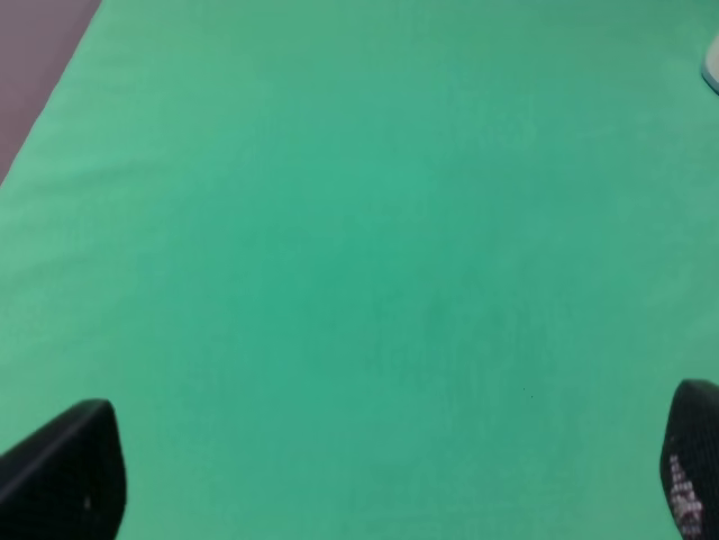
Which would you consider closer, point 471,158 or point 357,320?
point 357,320

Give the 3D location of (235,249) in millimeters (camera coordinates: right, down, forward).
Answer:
(-71, -10, 395)

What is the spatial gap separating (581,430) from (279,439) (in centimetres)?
15.4

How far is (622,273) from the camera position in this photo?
40.2cm

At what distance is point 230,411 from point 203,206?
12.8 cm

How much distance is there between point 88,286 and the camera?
37.7cm

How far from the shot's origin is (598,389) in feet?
1.196

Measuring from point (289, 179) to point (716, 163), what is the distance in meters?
0.277

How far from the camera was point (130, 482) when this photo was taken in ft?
1.068

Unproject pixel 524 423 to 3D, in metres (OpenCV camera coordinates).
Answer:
(0.085, 0.081, 0.353)

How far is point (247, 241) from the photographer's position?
398 mm

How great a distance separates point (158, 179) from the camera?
41.6cm

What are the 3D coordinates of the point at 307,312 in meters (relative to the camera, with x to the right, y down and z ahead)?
(-0.028, 0.025, 0.377)

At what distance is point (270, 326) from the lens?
14.63 inches

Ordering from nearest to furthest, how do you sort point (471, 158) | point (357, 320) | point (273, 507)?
1. point (273, 507)
2. point (357, 320)
3. point (471, 158)

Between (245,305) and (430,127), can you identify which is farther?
(430,127)

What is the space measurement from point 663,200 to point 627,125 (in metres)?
0.062

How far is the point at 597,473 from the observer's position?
13.48 inches

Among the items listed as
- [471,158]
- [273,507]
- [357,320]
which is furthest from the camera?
[471,158]

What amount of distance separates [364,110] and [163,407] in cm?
22.9

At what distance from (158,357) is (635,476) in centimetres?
24.9

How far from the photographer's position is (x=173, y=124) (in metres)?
0.438

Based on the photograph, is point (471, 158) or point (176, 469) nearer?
point (176, 469)
